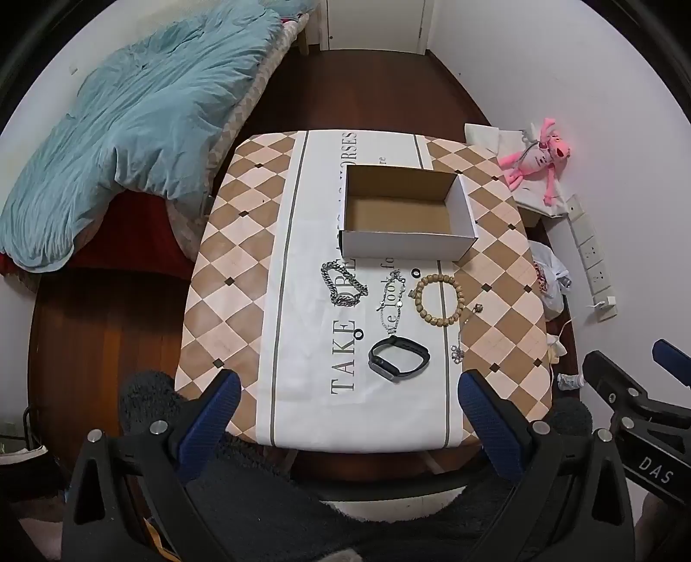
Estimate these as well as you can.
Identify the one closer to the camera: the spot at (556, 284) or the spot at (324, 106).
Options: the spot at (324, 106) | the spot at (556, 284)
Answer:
the spot at (556, 284)
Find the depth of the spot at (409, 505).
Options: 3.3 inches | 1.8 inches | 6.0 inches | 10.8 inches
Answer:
10.8 inches
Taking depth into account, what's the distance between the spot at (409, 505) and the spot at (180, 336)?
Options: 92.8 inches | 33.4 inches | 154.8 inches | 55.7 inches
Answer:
33.4 inches
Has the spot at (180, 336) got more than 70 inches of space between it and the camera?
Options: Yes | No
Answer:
No
